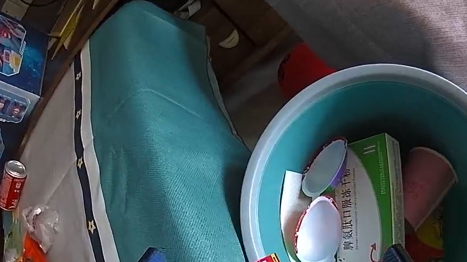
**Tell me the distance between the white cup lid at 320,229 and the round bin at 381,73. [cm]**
16.2

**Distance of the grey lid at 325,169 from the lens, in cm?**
30.4

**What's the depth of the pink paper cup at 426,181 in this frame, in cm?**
29.3

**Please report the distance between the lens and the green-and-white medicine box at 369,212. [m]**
0.278

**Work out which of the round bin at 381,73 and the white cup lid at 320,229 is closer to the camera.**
round bin

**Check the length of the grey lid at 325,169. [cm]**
6.9

